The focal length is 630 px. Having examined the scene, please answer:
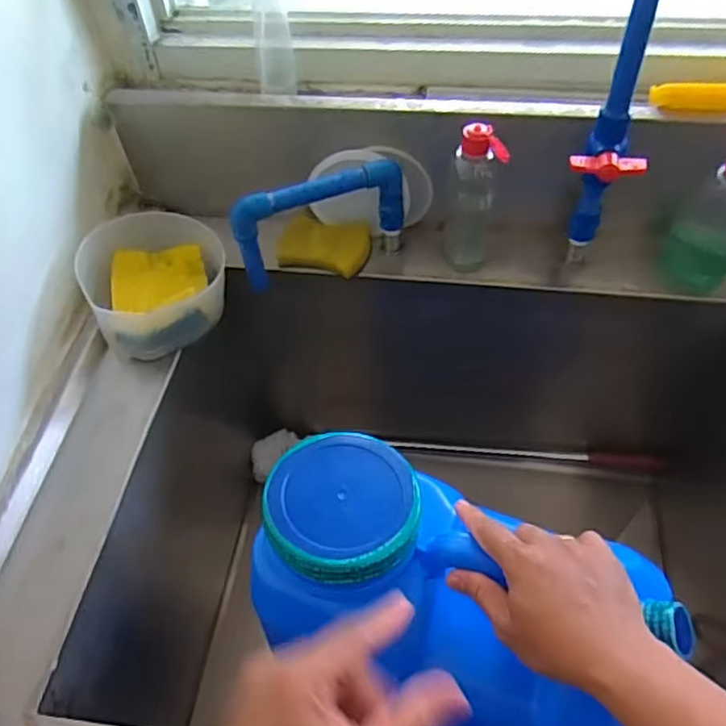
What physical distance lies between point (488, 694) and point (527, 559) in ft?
0.411

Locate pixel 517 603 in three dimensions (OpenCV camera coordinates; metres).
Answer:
(0.099, 0.154, 0.401)

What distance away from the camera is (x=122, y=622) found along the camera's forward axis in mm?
577

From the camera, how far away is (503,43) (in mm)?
678

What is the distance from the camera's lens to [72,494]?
0.554m

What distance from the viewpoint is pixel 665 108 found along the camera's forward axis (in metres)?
0.614

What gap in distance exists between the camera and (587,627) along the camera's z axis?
375 mm

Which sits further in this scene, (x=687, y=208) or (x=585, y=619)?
(x=687, y=208)

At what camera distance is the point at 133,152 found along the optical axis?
71.3cm

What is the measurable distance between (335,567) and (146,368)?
1.058ft

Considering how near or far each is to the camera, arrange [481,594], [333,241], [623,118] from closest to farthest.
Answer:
[481,594] < [623,118] < [333,241]

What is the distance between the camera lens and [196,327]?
637 millimetres

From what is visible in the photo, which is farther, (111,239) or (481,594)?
(111,239)

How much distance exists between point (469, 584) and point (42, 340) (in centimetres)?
46.1

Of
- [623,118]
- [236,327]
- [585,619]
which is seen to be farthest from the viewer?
[236,327]

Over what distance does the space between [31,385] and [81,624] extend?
0.230 metres

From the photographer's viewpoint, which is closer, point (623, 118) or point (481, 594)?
point (481, 594)

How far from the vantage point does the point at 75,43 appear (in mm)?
654

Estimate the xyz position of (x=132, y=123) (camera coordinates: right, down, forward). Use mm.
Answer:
(-246, -256, 671)

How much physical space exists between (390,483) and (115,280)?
373mm

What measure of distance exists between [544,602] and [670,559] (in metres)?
0.586

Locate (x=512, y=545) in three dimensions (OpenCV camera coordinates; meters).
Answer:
(0.100, 0.122, 0.419)

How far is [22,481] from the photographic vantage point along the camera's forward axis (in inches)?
21.68
